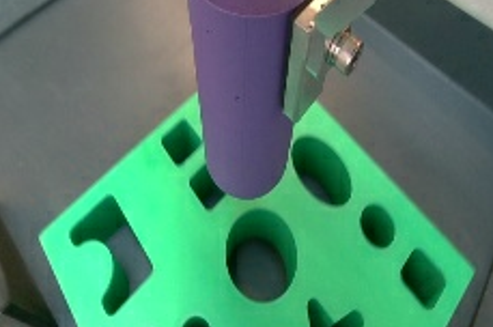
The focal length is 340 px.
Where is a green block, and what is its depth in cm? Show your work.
Location: (362, 263)
Opposite edges: (44, 248), (453, 248)
Apparent span = 453 - 44 = 409 px
Actual span: about 30.2 cm
Distance from the camera = focal length * actual span / apparent span = 340 * 30.2 / 409 = 25.1 cm
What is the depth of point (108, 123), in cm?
34.9
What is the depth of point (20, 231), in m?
0.301
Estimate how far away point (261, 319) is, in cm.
22.6
